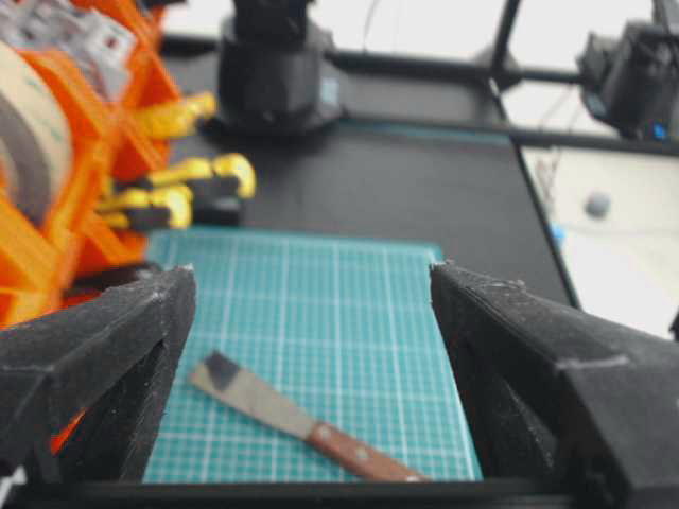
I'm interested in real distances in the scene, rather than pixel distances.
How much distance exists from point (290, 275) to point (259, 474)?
7.53 inches

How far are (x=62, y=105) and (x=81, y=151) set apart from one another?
24 millimetres

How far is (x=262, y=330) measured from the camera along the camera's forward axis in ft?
1.799

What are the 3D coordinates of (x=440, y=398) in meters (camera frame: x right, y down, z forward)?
(0.087, 0.114, 0.519)

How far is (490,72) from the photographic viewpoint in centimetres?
91.4

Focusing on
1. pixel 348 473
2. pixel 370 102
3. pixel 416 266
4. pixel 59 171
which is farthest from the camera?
pixel 370 102

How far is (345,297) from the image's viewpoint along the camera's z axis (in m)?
0.585

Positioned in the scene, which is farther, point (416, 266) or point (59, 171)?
point (416, 266)

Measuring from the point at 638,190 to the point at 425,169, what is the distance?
31.8 cm

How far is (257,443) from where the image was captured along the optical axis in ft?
1.557

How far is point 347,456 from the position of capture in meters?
0.467

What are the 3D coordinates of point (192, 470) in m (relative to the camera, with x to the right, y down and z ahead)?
(-0.091, 0.149, 0.455)

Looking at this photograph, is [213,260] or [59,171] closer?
[59,171]

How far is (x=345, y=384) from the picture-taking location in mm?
519

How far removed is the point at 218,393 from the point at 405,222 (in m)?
0.268

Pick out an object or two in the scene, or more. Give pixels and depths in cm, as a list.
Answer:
- scraper [288, 413]: 49.0 cm

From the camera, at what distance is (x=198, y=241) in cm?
61.4

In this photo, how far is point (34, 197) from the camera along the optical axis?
0.294 metres
